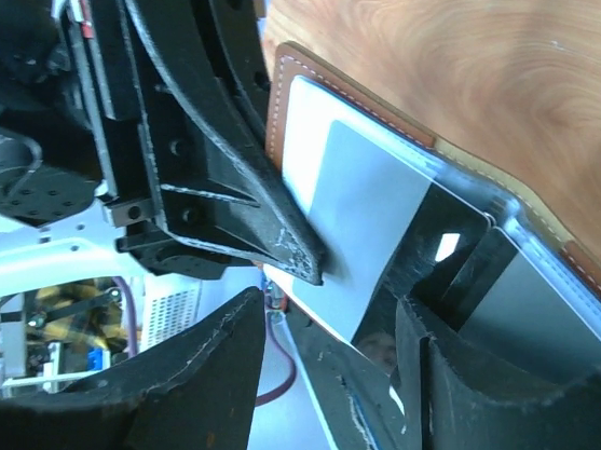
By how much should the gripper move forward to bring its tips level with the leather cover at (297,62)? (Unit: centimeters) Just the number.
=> 4.4
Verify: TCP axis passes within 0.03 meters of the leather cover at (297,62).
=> No.
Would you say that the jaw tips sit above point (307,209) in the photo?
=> No.
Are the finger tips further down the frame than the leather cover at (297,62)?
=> Yes.
